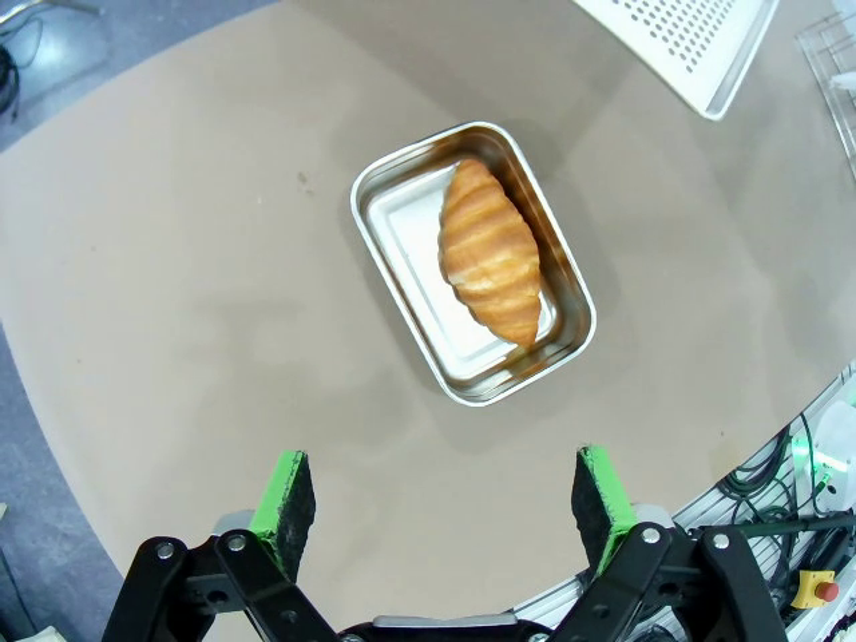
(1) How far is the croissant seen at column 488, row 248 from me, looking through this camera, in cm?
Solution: 33.9 centimetres
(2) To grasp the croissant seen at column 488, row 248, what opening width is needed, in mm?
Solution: 70 millimetres
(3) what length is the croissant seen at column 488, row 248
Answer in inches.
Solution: 4.6 inches
